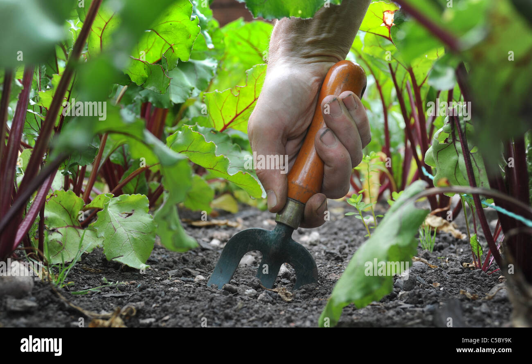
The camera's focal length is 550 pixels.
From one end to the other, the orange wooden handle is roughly thirteen centimetres.
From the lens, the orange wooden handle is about forty-seven centimetres away.
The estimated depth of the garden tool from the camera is forty-six centimetres.
